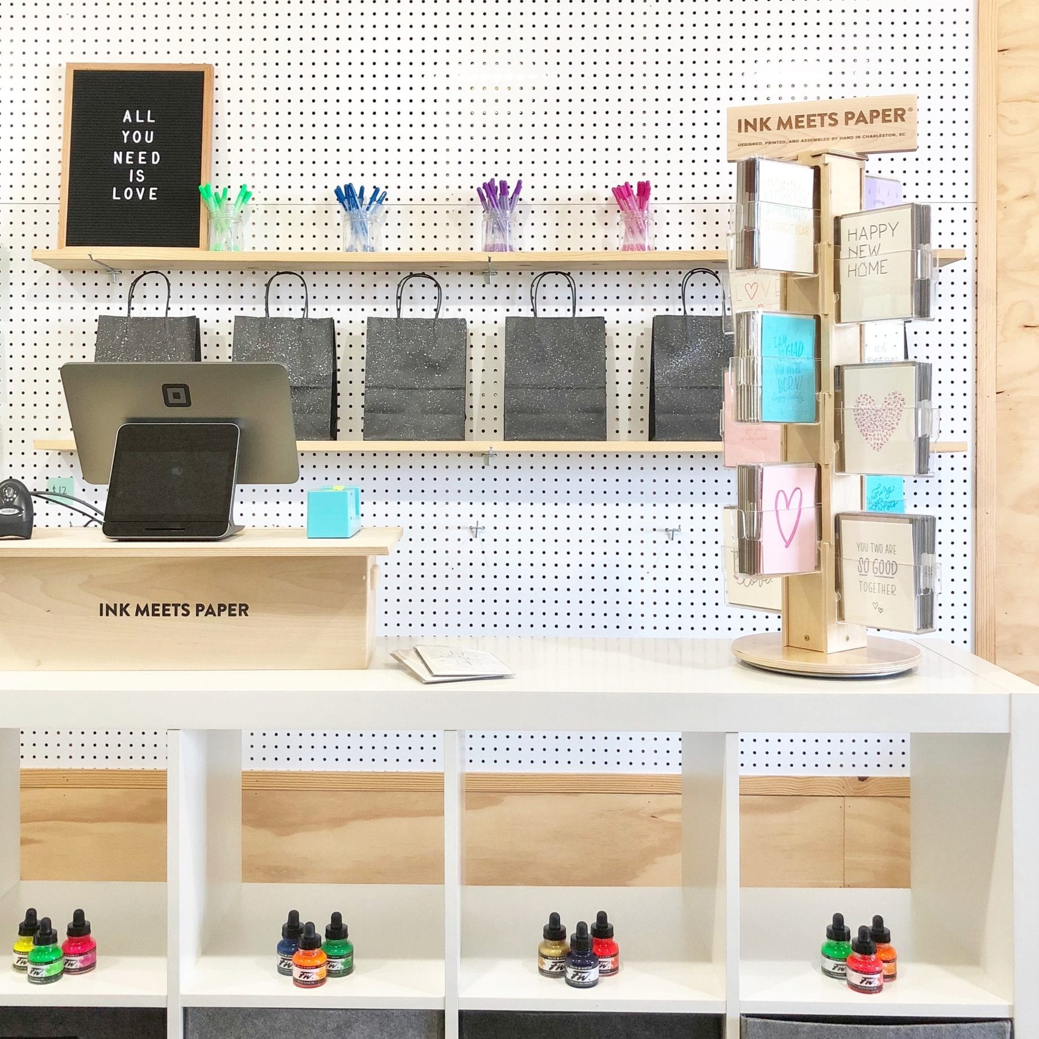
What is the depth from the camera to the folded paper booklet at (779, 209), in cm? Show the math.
Opposite edges: (776, 160), (776, 271)
Real span parallel to the image plane ≈ 16.3 cm
Span in pixels = 271 - 160 = 111 px
Focal length ≈ 990 px
Depth = focal length * real span / span in pixels = 990 * 16.3 / 111 = 145.4 cm
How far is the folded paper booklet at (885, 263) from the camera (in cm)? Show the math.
Opposite edges: (885, 208), (885, 320)
Real span parallel to the image plane ≈ 16.2 cm
Span in pixels = 320 - 208 = 112 px
Depth = focal length * real span / span in pixels = 990 * 16.2 / 112 = 143.2 cm
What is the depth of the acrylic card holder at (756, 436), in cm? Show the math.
Opposite edges: (732, 368), (735, 467)
Real span parallel to the image plane ≈ 16.8 cm
Span in pixels = sqrt((735 - 732)^2 + (467 - 368)^2) = 99 px
Depth = focal length * real span / span in pixels = 990 * 16.8 / 99 = 168.0 cm
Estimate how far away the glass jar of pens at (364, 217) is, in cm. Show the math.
Opposite edges: (351, 183), (351, 251)
Real span parallel to the image plane ≈ 17.0 cm
Span in pixels = 251 - 183 = 68 px
Depth = focal length * real span / span in pixels = 990 * 17.0 / 68 = 247.5 cm
